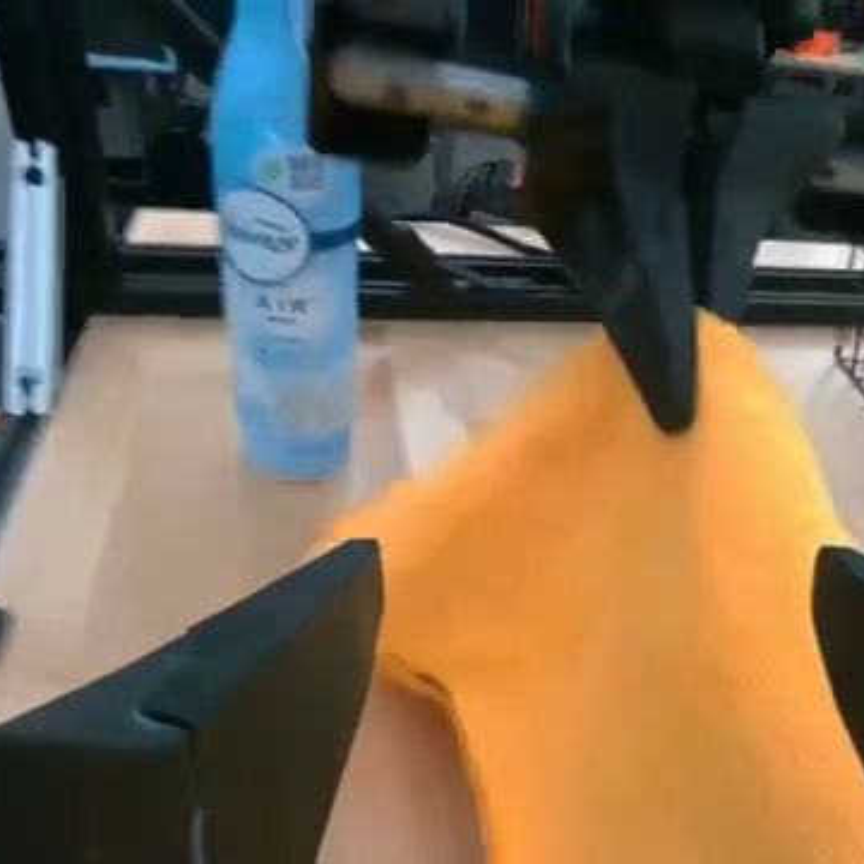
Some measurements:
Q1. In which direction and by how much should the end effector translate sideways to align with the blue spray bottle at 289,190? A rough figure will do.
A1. Left: 4 in

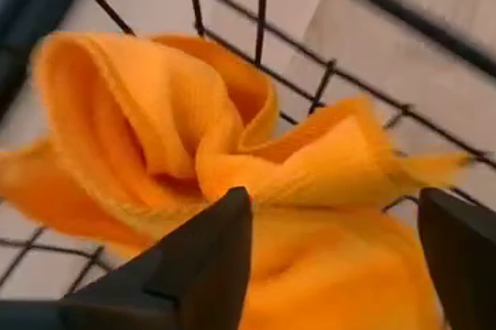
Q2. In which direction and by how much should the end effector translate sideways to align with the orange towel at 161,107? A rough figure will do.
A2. Left: 2 in

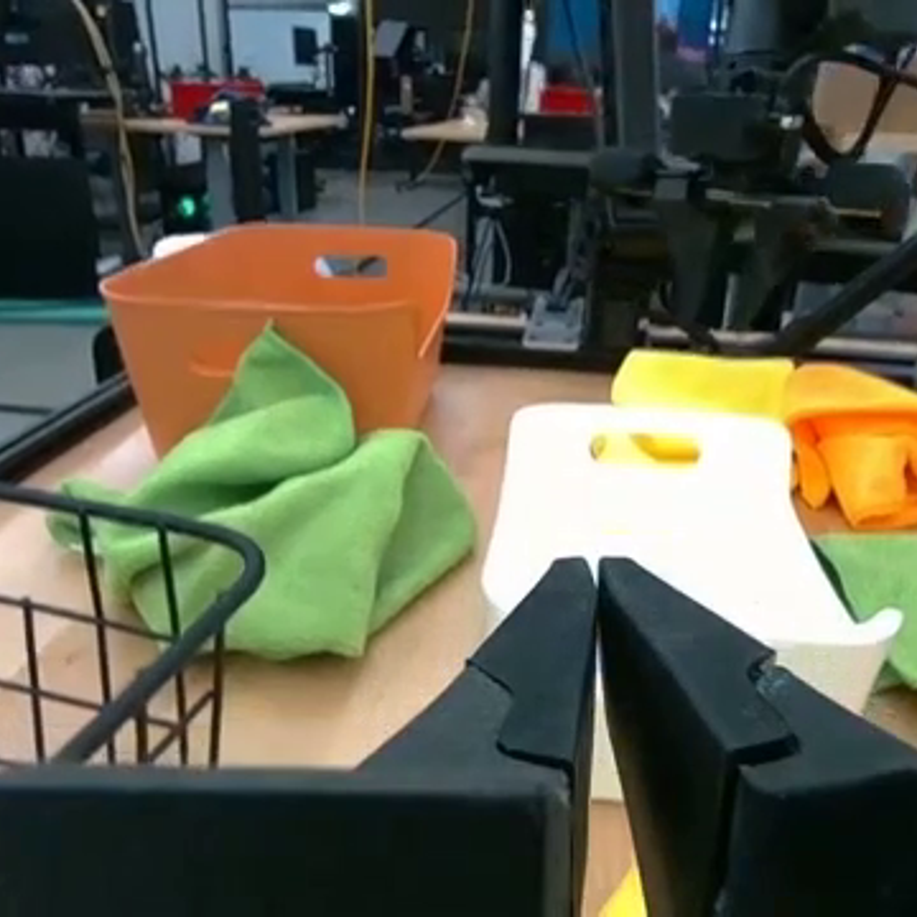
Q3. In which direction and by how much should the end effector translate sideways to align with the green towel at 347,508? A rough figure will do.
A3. Left: 4 in

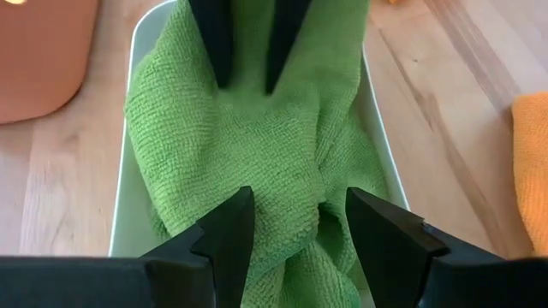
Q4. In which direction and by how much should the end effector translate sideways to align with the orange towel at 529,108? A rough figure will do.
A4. Right: 6 in

